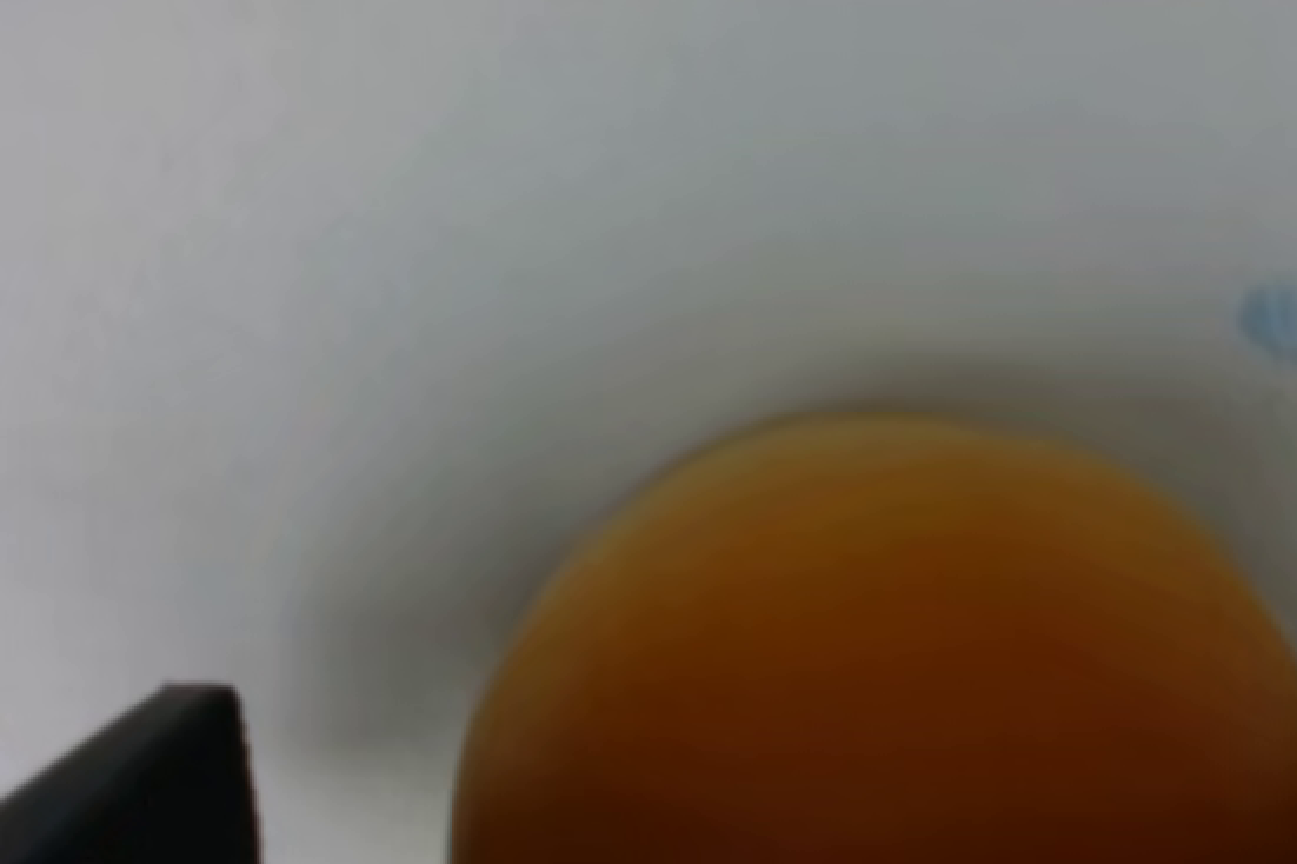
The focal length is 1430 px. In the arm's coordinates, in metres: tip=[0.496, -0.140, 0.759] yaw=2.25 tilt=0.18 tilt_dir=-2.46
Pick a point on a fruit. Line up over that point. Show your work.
Fruit: at (898, 681)
Going straight down, the gripper lands at: (788, 734)
Offset right in the image ≈ 0.008 m
Offset up in the image ≈ 0.009 m
Image right, in the arm's axes = (cos(yaw), sin(yaw)) = (cos(2.25), sin(2.25)) = (-0.628, 0.778)
Image up, in the arm's axes = (-sin(yaw), cos(yaw)) = (-0.778, -0.628)
Move = offset right × image right + offset up × image up = 0.008 × (-0.628, 0.778) + 0.009 × (-0.778, -0.628) = (-0.012, 0.001) m
Target = tip + move = (0.496, -0.140) + (-0.012, 0.001) = (0.484, -0.139) m
Distance to move = √((-0.012)² + 0.001²) = 0.012 m
Lined up before the move (within 0.02 m)? 0.012 < 0.02, so yes
